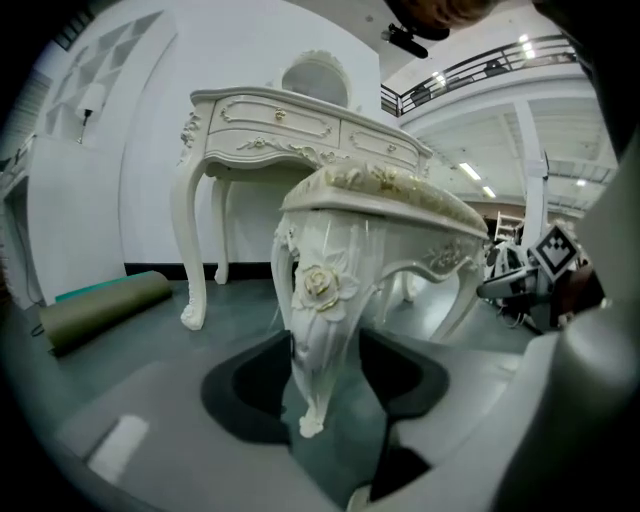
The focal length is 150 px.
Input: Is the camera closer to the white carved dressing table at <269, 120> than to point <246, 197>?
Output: yes
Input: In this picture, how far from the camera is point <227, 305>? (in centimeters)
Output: The depth is 55.7 centimeters.
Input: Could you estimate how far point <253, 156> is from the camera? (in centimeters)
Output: The camera is 33.5 centimeters from point <253, 156>.
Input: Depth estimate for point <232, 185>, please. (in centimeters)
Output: Looks like 66.8 centimeters.
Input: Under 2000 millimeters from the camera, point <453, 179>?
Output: no
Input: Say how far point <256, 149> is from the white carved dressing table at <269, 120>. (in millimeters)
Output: Somewhere around 97 millimeters.
